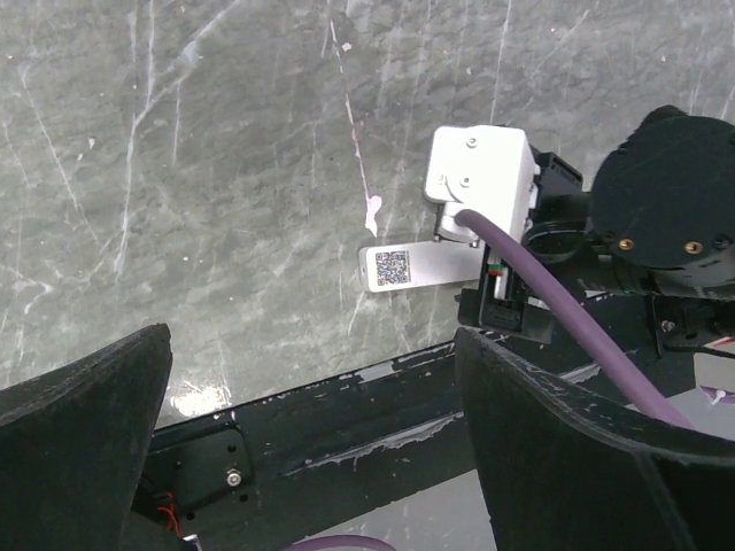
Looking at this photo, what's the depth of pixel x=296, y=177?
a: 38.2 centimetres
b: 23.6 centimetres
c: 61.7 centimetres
a
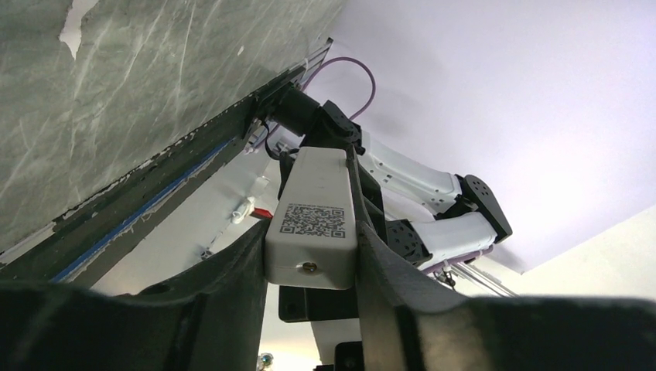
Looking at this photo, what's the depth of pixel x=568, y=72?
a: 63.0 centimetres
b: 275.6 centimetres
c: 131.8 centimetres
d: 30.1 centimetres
a
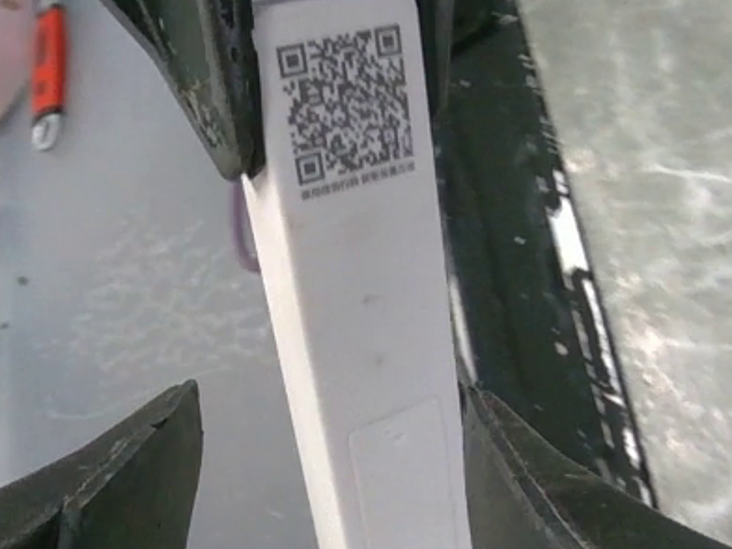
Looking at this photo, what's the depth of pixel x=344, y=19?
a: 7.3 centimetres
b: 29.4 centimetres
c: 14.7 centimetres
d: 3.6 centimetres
c
